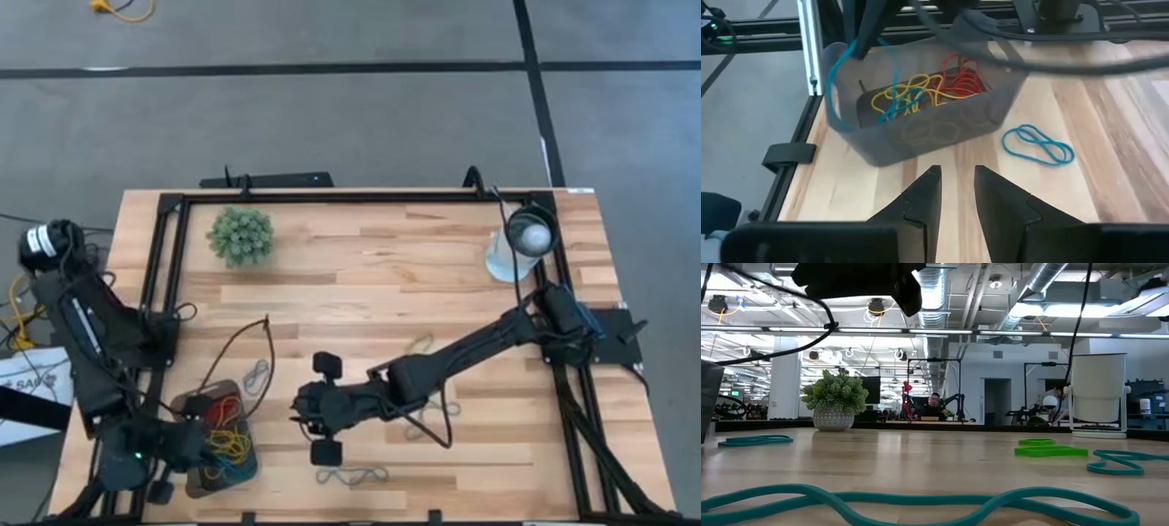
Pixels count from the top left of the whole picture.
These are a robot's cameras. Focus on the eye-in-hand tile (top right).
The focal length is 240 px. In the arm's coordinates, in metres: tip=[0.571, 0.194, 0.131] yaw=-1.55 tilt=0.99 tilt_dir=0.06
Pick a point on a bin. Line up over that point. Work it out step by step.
Bin: pixel (919, 135)
Going straight down, the gripper lands at: (955, 239)
Error right in the picture ≈ -0.033 m
Error up in the picture ≈ 0.091 m
Picture right, in the arm's axes = (cos(yaw), sin(yaw)) = (cos(-1.55), sin(-1.55)) = (0.021, -1.000)
Picture up, in the arm's axes = (-sin(yaw), cos(yaw)) = (1.000, 0.021)
Move = error right * picture right + error up * picture up = -0.033 * (0.021, -1.000) + 0.091 * (1.000, 0.021) = (0.090, 0.035) m
Target = tip + move = (0.571, 0.194) + (0.090, 0.035) = (0.661, 0.229) m
Length of the move = sqrt(0.090^2 + 0.035^2) = 0.097 m
Lined up before the move (within 0.02 m)? 0.097 >= 0.02, so no
